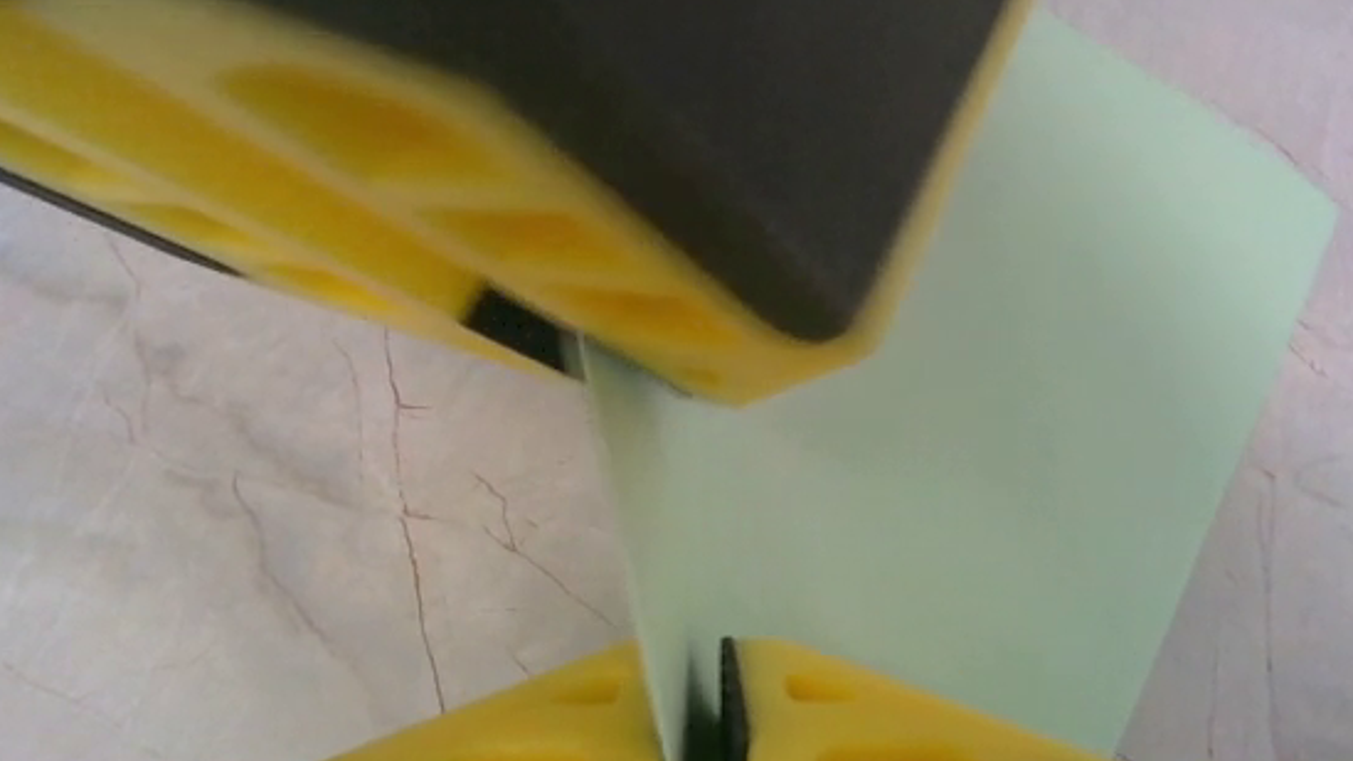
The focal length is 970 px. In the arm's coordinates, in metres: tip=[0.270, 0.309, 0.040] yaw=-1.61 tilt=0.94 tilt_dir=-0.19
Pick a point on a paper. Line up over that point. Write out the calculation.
Paper: at (1023, 444)
Where the gripper would land: (654, 716)
Gap right in the image ≈ 0.056 m
Gap up in the image ≈ 0.038 m
Image right, in the arm's axes = (cos(yaw), sin(yaw)) = (cos(-1.61), sin(-1.61)) = (-0.039, -0.999)
Image up, in the arm's axes = (-sin(yaw), cos(yaw)) = (0.999, -0.039)
Move = gap right * image right + gap up * image up = 0.056 * (-0.039, -0.999) + 0.038 * (0.999, -0.039) = (0.036, -0.057) m
Target = tip + move = (0.270, 0.309) + (0.036, -0.057) = (0.306, 0.252) m
Length of the move = sqrt(0.036^2 + (-0.057)^2) = 0.067 m
Lined up already (within 0.02 m)? 0.067 >= 0.02, so no
